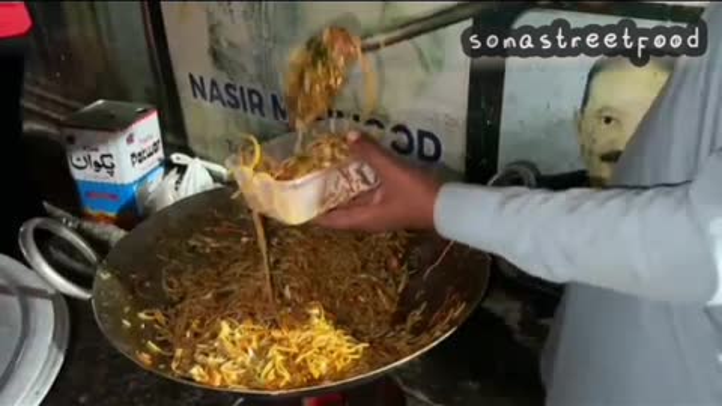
Q1. I'm about to grab the plastic food container. How wide is it?
A1. ~0.10 m.

Q2. How long is the large steel wok at its longest point?
A2. ~0.60 m.

Q3. How much distance separates the camera from the plastic food container?
A3. ~1.57 m.

